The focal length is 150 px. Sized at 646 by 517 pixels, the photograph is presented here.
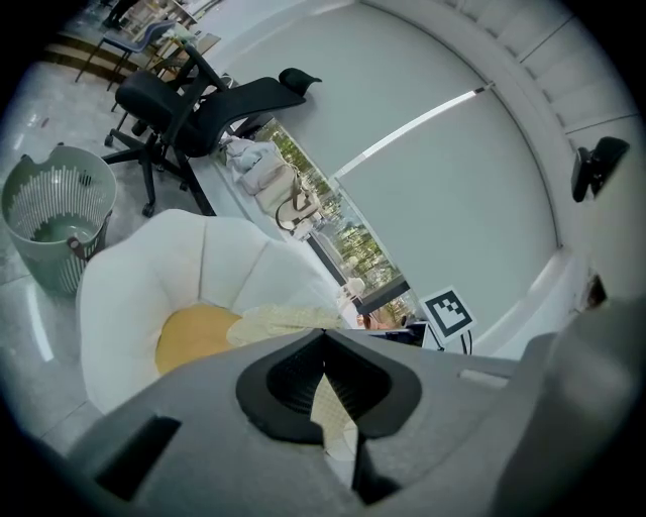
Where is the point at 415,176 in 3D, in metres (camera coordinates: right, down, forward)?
(0.558, -0.472, 0.779)

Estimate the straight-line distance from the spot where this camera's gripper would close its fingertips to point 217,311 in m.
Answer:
0.50

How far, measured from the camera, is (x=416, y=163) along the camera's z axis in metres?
0.76

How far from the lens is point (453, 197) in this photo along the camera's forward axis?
756 mm

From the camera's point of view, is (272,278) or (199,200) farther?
(199,200)

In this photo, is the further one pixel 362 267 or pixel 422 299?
pixel 362 267

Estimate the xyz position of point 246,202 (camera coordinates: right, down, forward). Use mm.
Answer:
(-416, -286, 766)

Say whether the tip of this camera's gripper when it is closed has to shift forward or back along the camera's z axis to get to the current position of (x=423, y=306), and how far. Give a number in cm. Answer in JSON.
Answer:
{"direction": "forward", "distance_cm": 5.7}

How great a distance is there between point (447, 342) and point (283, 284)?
0.57m

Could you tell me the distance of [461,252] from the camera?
2.645 feet

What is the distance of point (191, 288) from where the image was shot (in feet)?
1.17

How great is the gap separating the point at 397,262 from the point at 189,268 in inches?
39.39

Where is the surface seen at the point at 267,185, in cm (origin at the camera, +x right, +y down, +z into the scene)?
(-28.1, -35.6, 72.3)

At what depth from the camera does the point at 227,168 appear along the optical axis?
728 mm

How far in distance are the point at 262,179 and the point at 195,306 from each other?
626 mm

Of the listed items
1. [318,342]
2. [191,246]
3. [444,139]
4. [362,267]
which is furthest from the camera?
[362,267]

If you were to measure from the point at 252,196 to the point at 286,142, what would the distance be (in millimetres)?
689

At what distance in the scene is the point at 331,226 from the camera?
1418mm

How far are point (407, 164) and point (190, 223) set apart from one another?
1.10m

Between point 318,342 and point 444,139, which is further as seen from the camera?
point 444,139

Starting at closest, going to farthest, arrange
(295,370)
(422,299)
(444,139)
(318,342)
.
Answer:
(295,370)
(318,342)
(422,299)
(444,139)

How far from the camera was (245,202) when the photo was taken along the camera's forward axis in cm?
76.8

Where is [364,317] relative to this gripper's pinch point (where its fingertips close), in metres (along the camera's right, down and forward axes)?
(0.277, 0.374, 0.857)

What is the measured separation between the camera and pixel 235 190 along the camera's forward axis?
2.506ft

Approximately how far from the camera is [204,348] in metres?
0.29

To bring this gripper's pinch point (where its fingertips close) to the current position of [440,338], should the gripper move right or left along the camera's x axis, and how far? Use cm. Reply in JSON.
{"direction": "right", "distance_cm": 12.7}

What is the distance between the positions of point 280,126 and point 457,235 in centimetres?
147.6
